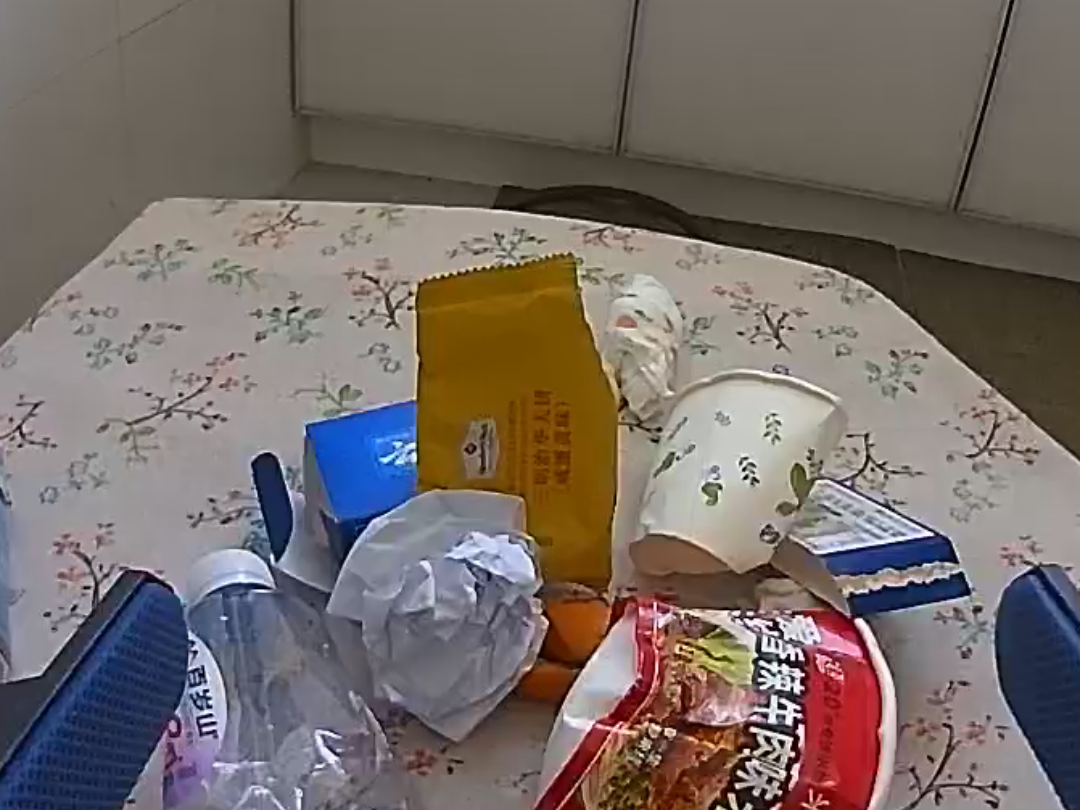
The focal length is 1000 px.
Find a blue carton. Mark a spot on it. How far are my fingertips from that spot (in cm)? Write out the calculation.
Where the fingertips would meet: pixel (596, 566), depth ≈ 13.1 cm
Blue carton: pixel (361, 458), depth ≈ 36.6 cm
Forward = object depth - fingertip depth = 36.6 - 13.1 = 23.5 cm
Right of the fingertips ≈ -8.9 cm
Down from the fingertips ≈ 2.2 cm
Total distance = √(forward² + right² + down²) = √(23.5² + (-8.9)² + 2.2²) = 25.2 cm
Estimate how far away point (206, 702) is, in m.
0.26
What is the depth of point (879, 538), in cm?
35.2
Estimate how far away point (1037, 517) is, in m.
0.44
